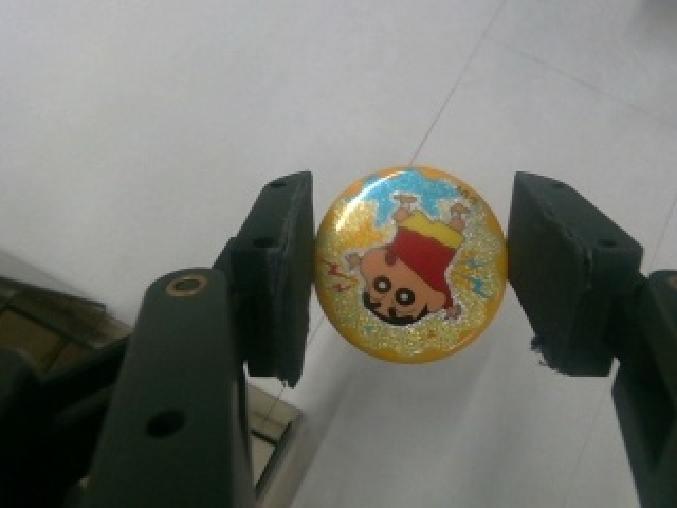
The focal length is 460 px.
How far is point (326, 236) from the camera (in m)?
0.09
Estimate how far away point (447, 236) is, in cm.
9.2
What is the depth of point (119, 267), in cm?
15.1
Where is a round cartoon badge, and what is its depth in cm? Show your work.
Position in the image: (409, 244)
Endpoints: (411, 168), (411, 360)
Apparent span = 360 − 168 = 192 px
Actual span ≈ 3.9 cm
Distance from the camera = focal length × actual span ÷ apparent span = 460 × 3.9 ÷ 192 = 9.3 cm
